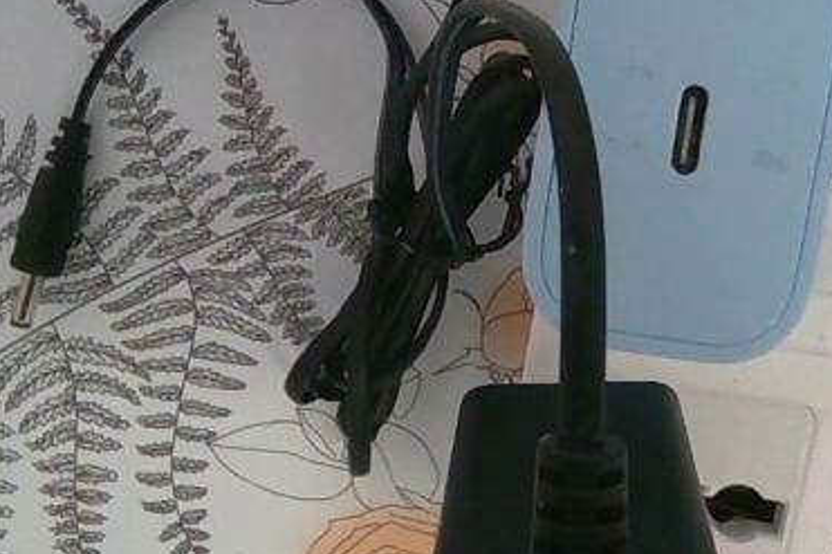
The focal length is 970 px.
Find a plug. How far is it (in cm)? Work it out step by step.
Pixel: (54, 200)
Opposite edges: (15, 326), (83, 122)
Span in the image = sqrt((83 - 15)**2 + (326 - 122)**2) = 215 px
Actual span ~ 3.8 cm
Depth = focal length * actual span / span in the image = 970 * 3.8 / 215 = 17.1 cm
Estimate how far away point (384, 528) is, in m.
0.171
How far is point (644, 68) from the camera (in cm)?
8.8
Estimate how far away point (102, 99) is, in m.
0.162
